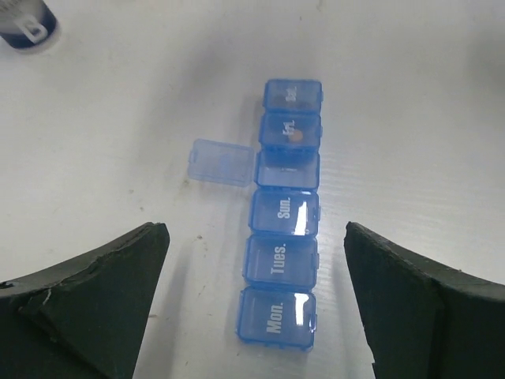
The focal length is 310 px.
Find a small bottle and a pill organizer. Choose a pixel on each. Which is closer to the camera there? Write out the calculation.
Small bottle: pixel (28, 25), depth ≈ 27.2 cm
Pill organizer: pixel (276, 319), depth ≈ 15.4 cm
Compare the depths: 15.4 < 27.2
Closer: pill organizer
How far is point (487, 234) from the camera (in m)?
0.184
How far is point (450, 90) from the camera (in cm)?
22.8
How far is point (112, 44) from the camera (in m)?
0.286
